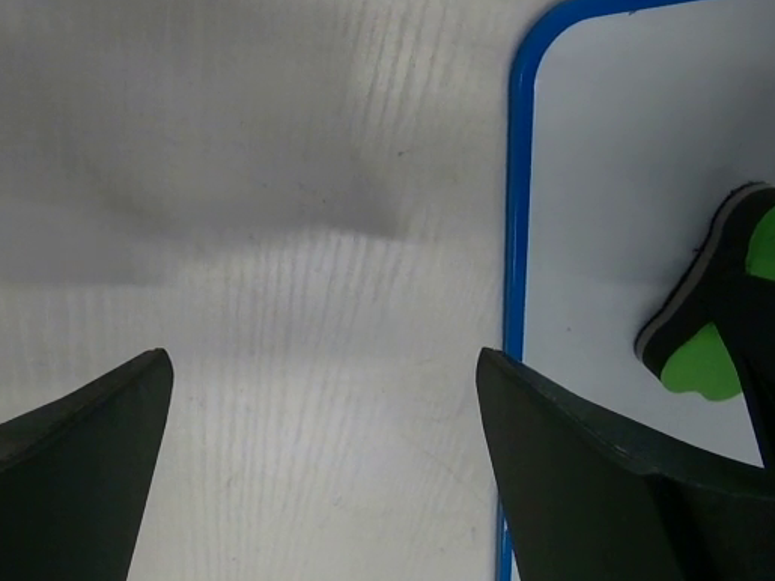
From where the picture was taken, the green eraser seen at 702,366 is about 197 mm away.
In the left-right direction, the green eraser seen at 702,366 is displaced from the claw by 127 mm right.
